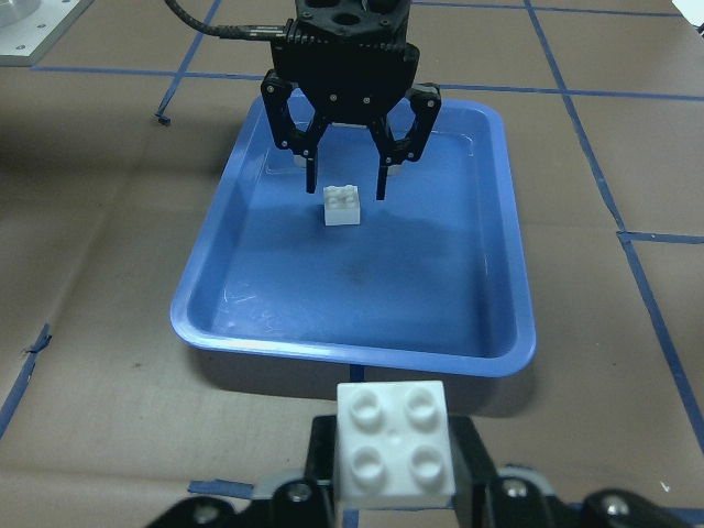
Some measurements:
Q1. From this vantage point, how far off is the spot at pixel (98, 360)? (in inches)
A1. The spot at pixel (98, 360) sits about 14.7 inches away.

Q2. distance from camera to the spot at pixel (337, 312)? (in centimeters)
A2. Roughly 40.4 centimeters.

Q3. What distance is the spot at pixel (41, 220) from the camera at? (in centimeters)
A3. It's about 46.8 centimeters away.

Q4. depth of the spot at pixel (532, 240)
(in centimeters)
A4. I'd say 46.1 centimeters.

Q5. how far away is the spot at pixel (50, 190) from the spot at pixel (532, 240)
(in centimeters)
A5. Around 46.3 centimeters, point to point.

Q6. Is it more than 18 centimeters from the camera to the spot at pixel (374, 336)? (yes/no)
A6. Yes

